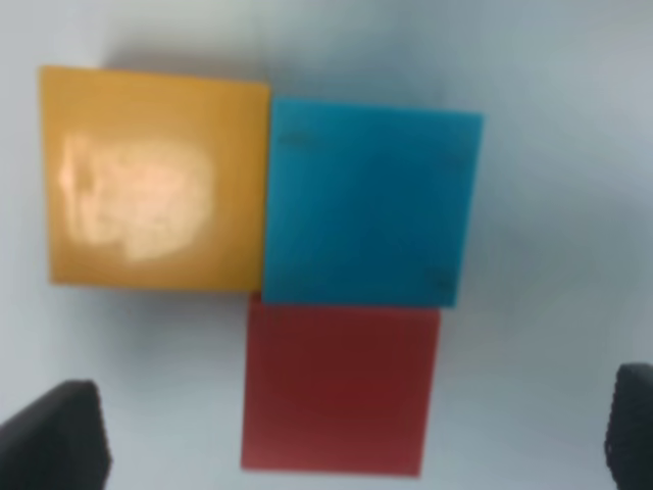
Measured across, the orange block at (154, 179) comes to 0.042 m.
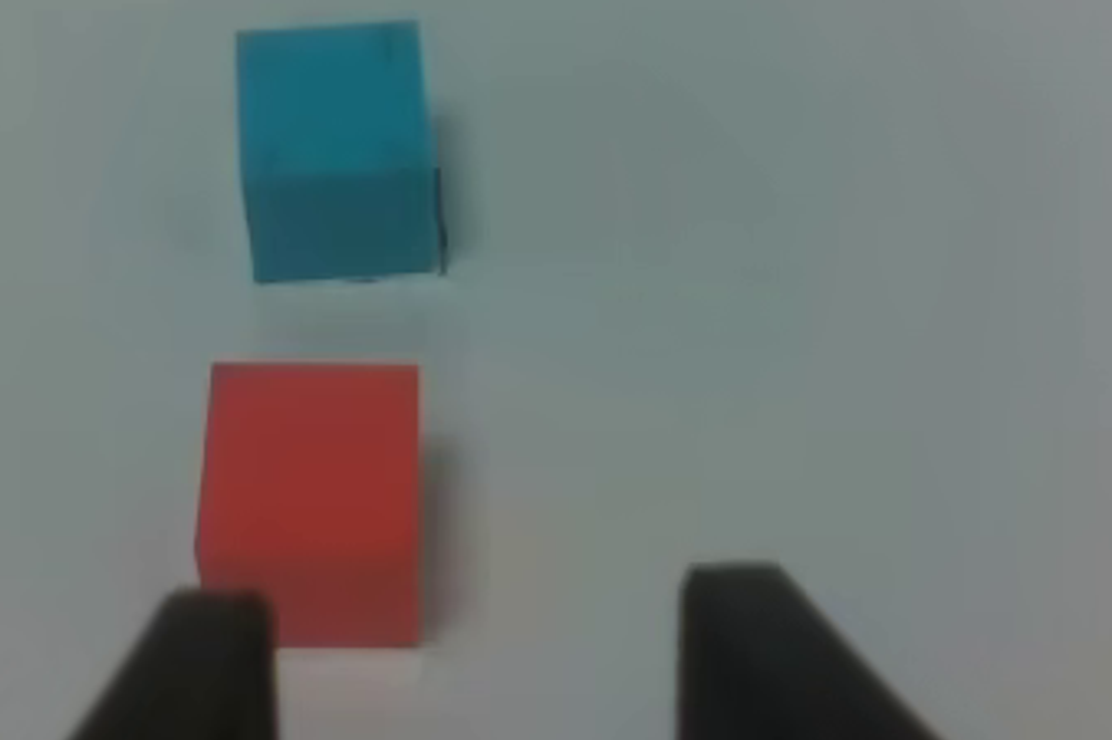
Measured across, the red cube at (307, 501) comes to 0.041 m.
